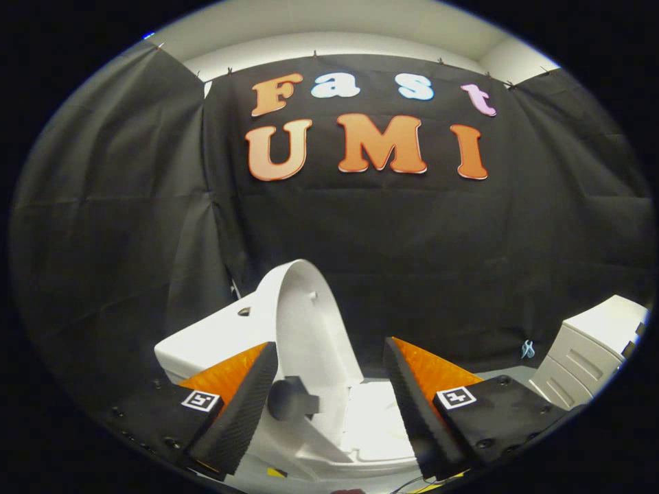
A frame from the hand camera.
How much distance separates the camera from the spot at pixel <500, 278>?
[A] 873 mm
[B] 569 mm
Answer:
[A]
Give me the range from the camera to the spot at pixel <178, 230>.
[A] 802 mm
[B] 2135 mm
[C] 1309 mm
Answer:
[A]
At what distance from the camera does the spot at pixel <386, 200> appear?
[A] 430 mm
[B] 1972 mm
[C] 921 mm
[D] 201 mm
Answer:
[C]
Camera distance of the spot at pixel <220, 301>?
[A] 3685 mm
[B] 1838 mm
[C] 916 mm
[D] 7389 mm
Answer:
[C]
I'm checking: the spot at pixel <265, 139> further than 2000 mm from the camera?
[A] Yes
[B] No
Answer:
[B]
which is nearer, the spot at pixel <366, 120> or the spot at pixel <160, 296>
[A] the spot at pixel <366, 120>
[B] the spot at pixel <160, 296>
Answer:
[B]
